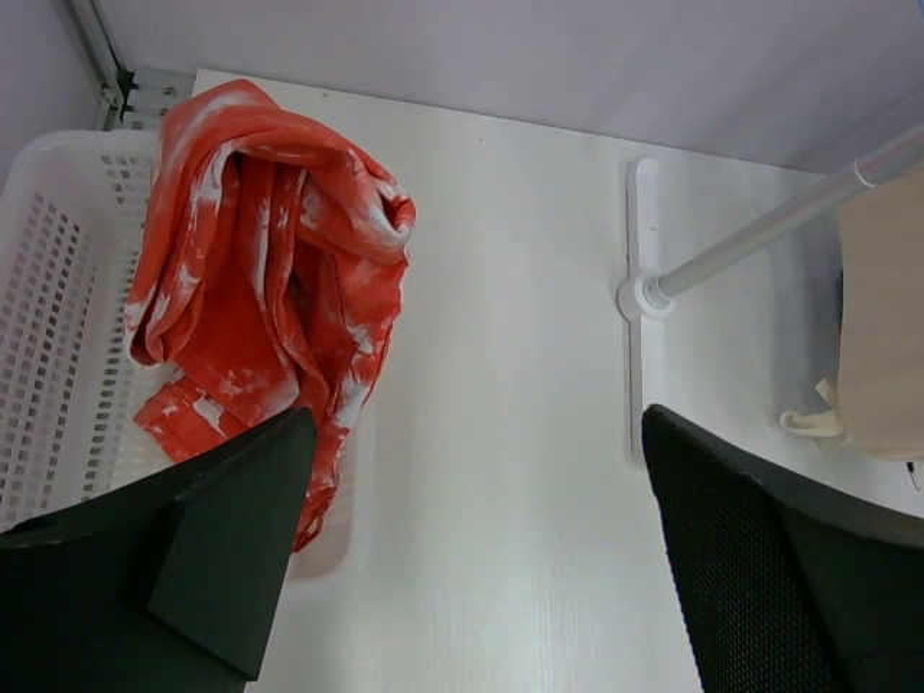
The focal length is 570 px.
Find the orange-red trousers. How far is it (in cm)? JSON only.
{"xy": [267, 276], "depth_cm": 37.2}
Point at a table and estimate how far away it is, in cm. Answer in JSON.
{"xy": [491, 289], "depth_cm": 58.8}
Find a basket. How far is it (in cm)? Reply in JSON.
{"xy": [58, 332], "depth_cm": 43.8}
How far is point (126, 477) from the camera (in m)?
0.447
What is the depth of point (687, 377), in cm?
60.6
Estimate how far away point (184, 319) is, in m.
0.338
